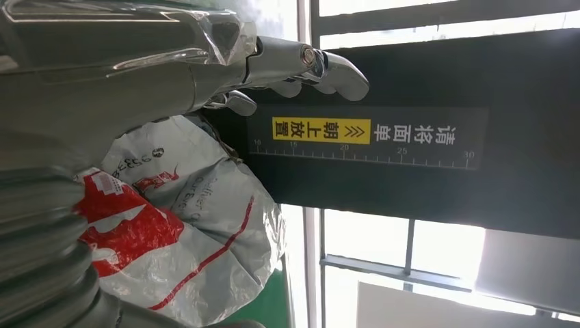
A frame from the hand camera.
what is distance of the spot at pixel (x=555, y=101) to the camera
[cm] 19.7 centimeters
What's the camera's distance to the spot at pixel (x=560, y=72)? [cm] 19.2 centimeters
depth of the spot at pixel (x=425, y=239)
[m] 2.115 meters
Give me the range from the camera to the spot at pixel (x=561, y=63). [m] 0.191 meters
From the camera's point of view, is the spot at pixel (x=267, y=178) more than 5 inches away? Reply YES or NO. YES
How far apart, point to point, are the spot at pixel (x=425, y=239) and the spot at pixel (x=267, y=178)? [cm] 213.0 centimeters
